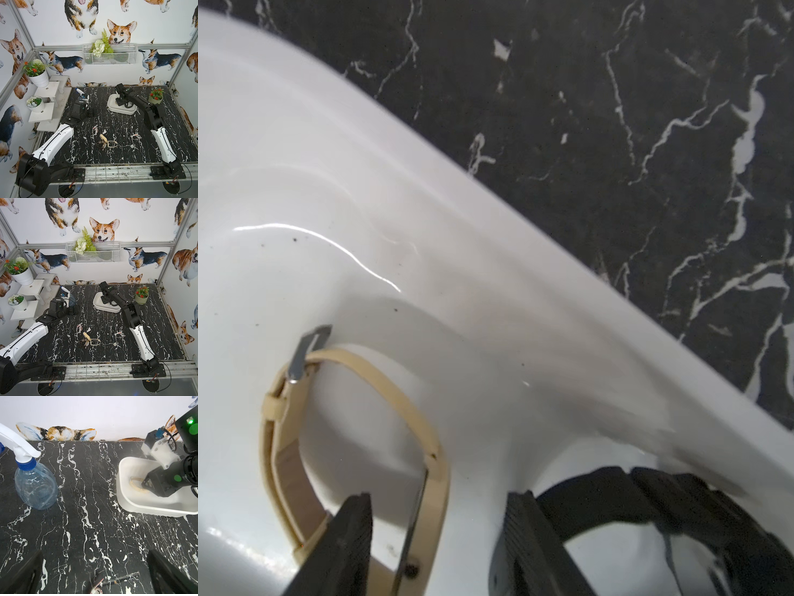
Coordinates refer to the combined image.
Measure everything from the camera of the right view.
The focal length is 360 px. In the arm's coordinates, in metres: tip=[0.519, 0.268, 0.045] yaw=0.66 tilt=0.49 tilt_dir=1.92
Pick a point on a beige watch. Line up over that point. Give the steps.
Beige watch: at (282, 471)
Going straight down, the gripper lands at: (446, 512)
Error right in the image ≈ -0.044 m
Error up in the image ≈ 0.009 m
Image right, in the arm's axes = (cos(yaw), sin(yaw)) = (cos(0.66), sin(0.66)) = (0.790, 0.613)
Image up, in the arm's axes = (-sin(yaw), cos(yaw)) = (-0.613, 0.790)
Move = error right × image right + error up × image up = -0.044 × (0.790, 0.613) + 0.009 × (-0.613, 0.790) = (-0.040, -0.020) m
Target = tip + move = (0.519, 0.268) + (-0.040, -0.020) = (0.479, 0.248) m
Distance to move = √((-0.040)² + (-0.020)²) = 0.045 m
Already lined up (within 0.02 m)? 0.045 ≥ 0.02, so no
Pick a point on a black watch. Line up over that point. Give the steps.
Black watch: at (667, 494)
Going straight down, the gripper lands at: (446, 512)
Error right in the image ≈ 0.065 m
Error up in the image ≈ 0.000 m
Image right, in the arm's axes = (cos(yaw), sin(yaw)) = (cos(0.66), sin(0.66)) = (0.790, 0.613)
Image up, in the arm's axes = (-sin(yaw), cos(yaw)) = (-0.613, 0.790)
Move = error right × image right + error up × image up = 0.065 × (0.790, 0.613) + 0.000 × (-0.613, 0.790) = (0.051, 0.040) m
Target = tip + move = (0.519, 0.268) + (0.051, 0.040) = (0.570, 0.308) m
Distance to move = √(0.051² + 0.040²) = 0.065 m
Already lined up (within 0.02 m)? 0.065 ≥ 0.02, so no
